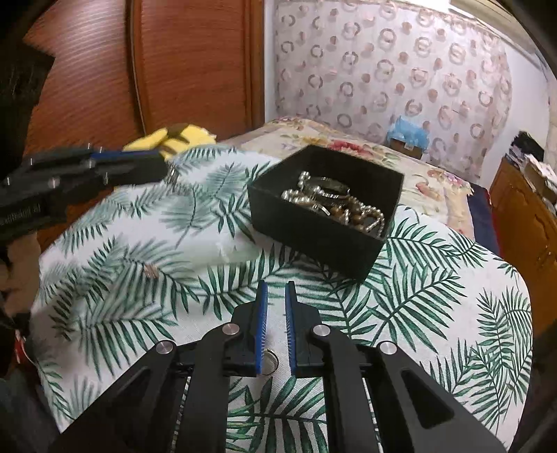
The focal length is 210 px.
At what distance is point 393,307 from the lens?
0.161m

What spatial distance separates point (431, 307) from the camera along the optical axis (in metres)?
0.156

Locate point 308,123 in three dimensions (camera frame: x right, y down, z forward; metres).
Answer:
(0.202, -0.738, 1.268)

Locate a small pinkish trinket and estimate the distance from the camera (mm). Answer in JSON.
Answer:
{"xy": [150, 271], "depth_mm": 183}

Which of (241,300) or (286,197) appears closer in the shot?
(241,300)

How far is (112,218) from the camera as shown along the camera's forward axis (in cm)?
25.2

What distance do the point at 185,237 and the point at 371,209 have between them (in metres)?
0.217

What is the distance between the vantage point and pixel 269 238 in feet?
0.725

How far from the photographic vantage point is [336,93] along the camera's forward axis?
5.352 feet

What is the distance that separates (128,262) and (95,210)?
18.0cm

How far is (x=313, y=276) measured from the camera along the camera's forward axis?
18.8 centimetres

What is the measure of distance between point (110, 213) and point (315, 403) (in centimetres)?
35.8

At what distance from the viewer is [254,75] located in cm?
106.5

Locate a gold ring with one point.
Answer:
(271, 361)

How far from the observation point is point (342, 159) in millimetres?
246

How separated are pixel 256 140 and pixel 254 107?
42.6 centimetres

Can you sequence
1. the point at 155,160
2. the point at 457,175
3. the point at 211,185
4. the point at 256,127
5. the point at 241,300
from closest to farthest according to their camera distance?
the point at 155,160, the point at 241,300, the point at 211,185, the point at 256,127, the point at 457,175

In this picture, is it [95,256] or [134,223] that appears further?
[134,223]

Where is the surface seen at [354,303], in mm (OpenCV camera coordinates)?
(65, 57, 167)
